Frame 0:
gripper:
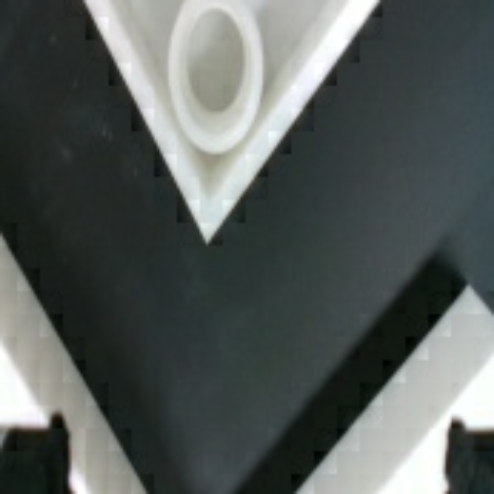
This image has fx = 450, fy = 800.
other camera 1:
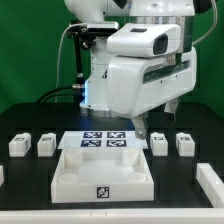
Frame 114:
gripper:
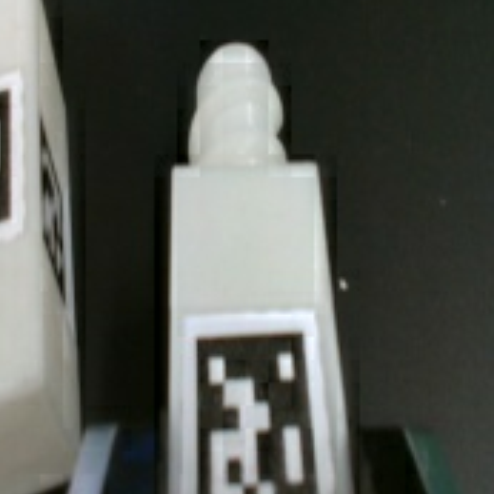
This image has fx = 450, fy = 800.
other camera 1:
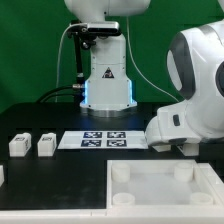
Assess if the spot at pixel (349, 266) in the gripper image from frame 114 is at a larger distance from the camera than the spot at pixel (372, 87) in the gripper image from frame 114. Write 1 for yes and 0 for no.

0

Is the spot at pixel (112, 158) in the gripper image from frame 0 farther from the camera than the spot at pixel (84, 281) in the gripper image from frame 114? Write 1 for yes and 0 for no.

1

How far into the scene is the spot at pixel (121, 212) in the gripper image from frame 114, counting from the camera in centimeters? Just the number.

11.9

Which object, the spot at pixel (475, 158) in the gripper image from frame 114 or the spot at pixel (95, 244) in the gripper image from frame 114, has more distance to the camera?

spot at pixel (475, 158) in the gripper image from frame 114

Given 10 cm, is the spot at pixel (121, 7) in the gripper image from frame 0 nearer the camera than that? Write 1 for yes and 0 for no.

0

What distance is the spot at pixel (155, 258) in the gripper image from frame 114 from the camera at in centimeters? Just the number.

11.6

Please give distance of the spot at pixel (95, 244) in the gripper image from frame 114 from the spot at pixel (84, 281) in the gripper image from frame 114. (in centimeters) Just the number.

0.7

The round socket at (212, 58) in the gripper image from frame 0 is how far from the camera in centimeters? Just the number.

17.6

